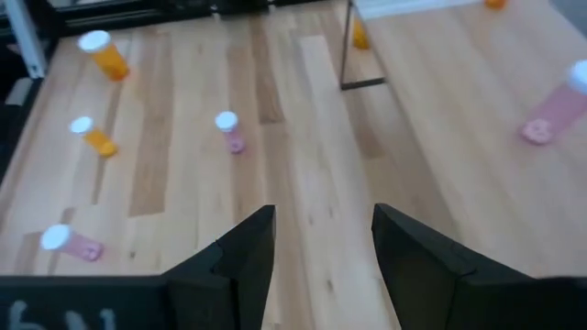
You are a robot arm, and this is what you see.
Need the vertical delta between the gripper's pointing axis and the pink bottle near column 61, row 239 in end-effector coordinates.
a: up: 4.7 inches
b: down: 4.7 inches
b
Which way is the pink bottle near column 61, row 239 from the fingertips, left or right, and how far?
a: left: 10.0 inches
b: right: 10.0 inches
a
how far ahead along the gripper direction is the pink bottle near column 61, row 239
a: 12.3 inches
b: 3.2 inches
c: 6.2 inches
c
